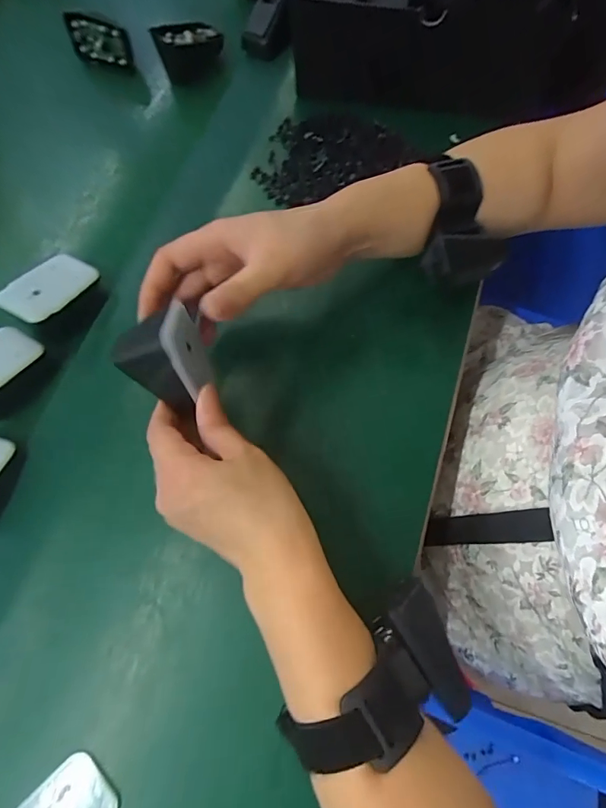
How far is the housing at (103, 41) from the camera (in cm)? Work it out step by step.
Endpoints: (63, 13), (134, 70)
True size ≈ 9.5 cm
Apparent size = √((134 - 63)² + (70 - 13)²) = 91 px
Focal length ≈ 430 px
Distance = focal length × true size / apparent size = 430 × 9.5 / 91 = 44.9 cm
